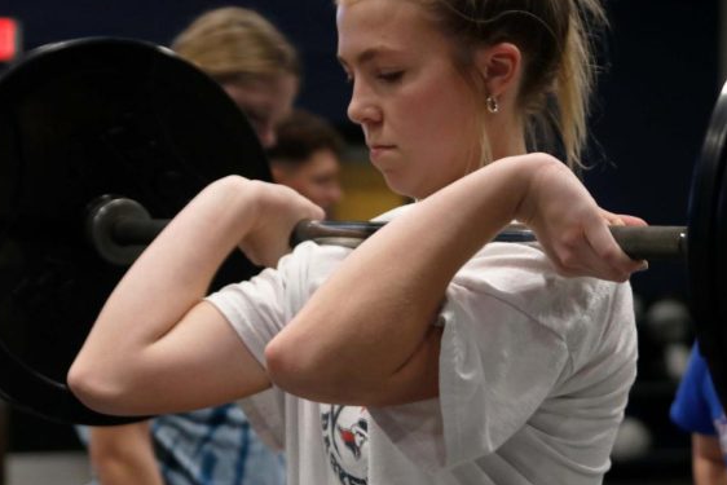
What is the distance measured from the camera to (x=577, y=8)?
5.43ft

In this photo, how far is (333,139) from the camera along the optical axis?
10.4 ft

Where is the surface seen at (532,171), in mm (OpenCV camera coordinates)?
(141, -59, 1289)

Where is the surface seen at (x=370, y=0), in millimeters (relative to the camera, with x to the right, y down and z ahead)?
(7, -239, 1534)

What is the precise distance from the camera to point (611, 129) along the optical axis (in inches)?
349

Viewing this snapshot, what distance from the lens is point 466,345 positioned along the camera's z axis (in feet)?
4.39

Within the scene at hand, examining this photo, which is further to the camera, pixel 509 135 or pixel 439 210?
pixel 509 135

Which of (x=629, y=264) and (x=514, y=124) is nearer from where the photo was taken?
(x=629, y=264)

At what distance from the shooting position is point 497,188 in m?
1.29

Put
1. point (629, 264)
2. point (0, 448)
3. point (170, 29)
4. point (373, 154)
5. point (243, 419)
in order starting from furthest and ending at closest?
point (170, 29) > point (0, 448) > point (243, 419) > point (373, 154) > point (629, 264)

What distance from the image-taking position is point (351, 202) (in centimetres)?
818

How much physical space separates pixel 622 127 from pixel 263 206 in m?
7.50

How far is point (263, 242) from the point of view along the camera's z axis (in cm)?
163

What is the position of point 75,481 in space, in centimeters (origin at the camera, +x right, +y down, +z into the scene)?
(-142, 118, 774)

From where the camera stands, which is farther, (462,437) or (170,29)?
(170,29)

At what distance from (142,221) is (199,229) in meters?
0.45

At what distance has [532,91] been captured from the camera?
5.31ft

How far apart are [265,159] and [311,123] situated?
1036 millimetres

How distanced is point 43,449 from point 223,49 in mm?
5435

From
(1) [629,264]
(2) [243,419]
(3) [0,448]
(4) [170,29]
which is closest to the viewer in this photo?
(1) [629,264]

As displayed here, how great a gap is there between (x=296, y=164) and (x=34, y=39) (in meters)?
4.98

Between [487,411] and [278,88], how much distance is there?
1312 millimetres

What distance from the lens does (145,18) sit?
26.3 ft
